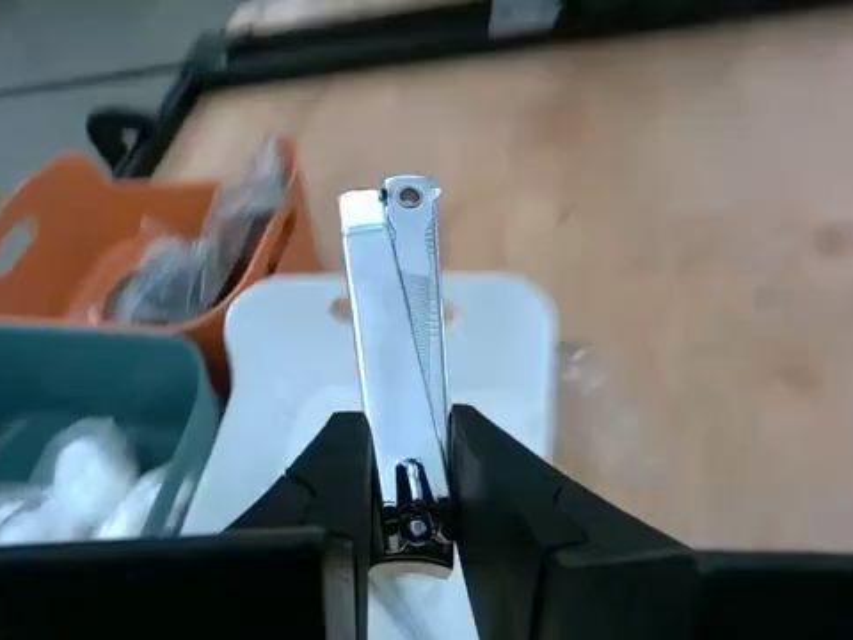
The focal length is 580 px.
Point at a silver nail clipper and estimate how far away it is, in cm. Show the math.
Location: (391, 240)
Edge pixels: (359, 375), (444, 371)
Size in the image = √((444 - 359)² + (375 - 371)²) = 85 px
Real size ≈ 1.5 cm
Distance = focal length · real size / size in the image = 580 · 1.5 / 85 = 10.2 cm
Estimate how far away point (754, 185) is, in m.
0.321
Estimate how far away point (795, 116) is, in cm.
34.3
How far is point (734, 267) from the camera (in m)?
0.294
